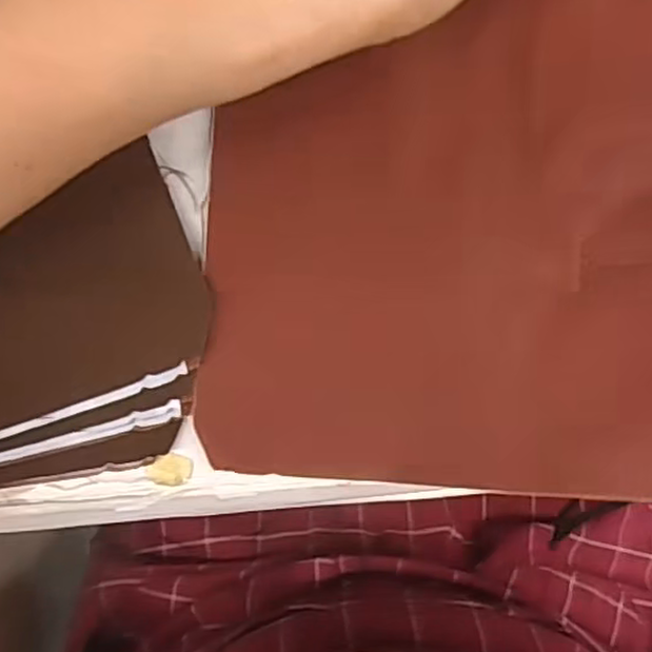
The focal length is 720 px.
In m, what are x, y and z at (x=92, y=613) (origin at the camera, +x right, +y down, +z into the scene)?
(-0.141, 0.178, 0.436)

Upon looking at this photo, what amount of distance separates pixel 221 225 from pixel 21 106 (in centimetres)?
8.8

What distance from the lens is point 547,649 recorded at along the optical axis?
35.1 centimetres

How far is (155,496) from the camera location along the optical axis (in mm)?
233

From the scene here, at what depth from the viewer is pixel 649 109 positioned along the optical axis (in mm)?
218

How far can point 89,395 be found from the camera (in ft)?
0.753

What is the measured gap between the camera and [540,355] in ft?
0.722

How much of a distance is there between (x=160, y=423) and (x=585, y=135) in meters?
0.161

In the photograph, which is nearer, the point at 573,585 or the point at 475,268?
the point at 475,268

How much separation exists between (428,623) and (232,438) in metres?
0.188

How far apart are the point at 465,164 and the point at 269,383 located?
93 millimetres

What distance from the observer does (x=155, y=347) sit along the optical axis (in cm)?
22.9

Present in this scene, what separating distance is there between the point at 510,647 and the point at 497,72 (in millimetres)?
270

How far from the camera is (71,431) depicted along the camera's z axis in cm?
23.1

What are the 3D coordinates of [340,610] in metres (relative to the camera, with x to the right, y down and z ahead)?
(0.009, 0.151, 0.364)

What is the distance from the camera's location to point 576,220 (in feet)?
0.723

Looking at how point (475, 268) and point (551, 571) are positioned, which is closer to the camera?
point (475, 268)

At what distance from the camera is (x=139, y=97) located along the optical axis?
0.522 ft

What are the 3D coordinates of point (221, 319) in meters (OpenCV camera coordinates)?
(-0.032, -0.001, 0.231)

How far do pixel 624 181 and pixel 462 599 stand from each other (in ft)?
0.808

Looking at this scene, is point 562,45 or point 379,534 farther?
point 379,534
